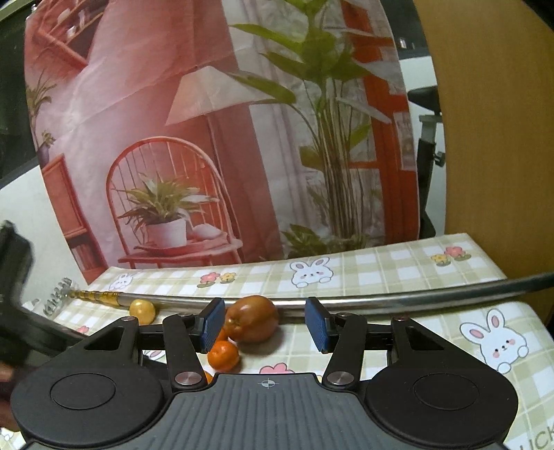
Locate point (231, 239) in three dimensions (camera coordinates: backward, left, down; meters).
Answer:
(-0.739, 0.099, -0.009)

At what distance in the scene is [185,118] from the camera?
0.588 m

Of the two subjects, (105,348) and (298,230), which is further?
(298,230)

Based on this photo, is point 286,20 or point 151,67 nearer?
point 286,20

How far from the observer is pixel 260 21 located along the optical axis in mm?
452

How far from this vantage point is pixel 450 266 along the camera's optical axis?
1.140 ft

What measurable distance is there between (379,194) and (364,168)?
3.10 inches

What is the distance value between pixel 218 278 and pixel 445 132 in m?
0.540

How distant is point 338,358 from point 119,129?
796mm

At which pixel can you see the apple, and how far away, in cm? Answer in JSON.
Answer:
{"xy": [252, 317], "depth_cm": 29.8}

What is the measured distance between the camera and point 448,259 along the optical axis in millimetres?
363

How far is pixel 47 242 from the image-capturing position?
42.54 inches

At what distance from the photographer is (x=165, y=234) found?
2.483 ft

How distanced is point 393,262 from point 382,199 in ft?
0.854

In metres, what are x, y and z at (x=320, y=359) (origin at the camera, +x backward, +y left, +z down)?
(-0.276, -0.063, 0.135)

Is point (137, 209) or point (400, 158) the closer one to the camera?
point (400, 158)

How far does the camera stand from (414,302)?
0.932 feet

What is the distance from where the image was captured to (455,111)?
0.335m
